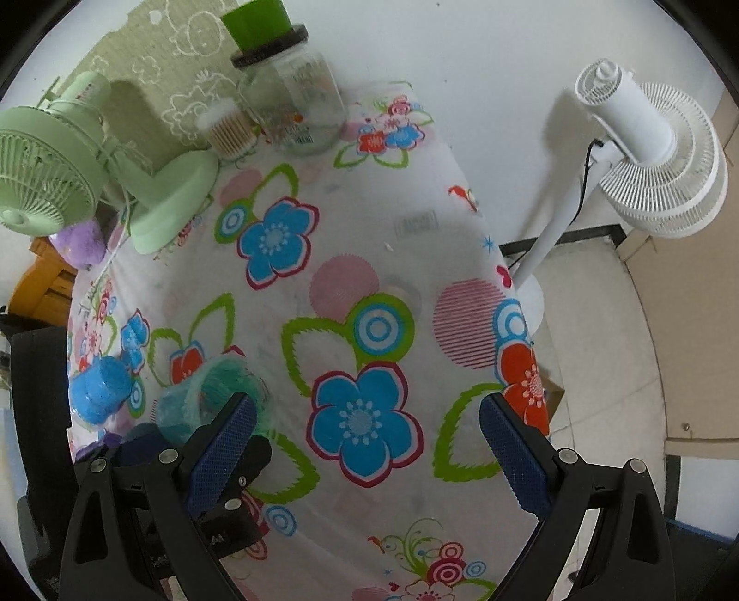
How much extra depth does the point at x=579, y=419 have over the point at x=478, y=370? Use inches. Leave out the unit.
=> 21.6
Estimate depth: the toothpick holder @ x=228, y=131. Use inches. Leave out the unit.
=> 10.4
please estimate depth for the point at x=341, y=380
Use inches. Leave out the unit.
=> 7.6
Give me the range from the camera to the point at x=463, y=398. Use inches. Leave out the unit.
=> 6.8
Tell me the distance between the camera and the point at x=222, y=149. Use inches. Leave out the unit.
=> 11.3
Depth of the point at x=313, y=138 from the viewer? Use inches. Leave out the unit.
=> 9.4
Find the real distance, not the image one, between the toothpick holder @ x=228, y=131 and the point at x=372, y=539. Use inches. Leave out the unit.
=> 17.0
